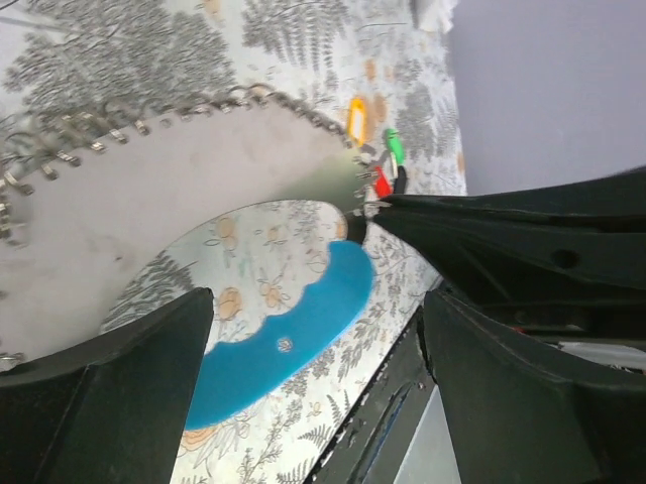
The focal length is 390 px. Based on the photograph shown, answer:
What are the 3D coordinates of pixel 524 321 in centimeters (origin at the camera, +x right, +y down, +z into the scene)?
(9.5, 3.6, 18.7)

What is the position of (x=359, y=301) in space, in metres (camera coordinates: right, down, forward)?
(0.016, 0.026, 0.183)

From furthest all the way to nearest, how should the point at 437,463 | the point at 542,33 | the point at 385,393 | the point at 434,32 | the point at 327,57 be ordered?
the point at 542,33
the point at 434,32
the point at 437,463
the point at 385,393
the point at 327,57

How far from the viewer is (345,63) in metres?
0.348

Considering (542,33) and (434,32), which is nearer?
(434,32)

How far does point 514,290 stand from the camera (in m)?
0.187

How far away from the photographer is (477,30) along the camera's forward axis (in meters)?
0.673

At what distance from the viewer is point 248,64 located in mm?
244

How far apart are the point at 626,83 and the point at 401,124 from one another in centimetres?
43.0

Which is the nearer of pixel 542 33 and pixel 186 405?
pixel 186 405

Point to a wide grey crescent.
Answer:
(182, 192)

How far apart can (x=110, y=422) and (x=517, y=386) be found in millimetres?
84

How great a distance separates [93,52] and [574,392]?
0.202 metres

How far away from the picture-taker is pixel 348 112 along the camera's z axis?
13.77 inches

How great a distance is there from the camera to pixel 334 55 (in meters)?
0.331

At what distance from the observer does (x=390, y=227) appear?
18.5 cm

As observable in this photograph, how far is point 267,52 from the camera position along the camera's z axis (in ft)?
0.852

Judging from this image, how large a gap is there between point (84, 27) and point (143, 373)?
0.494 ft
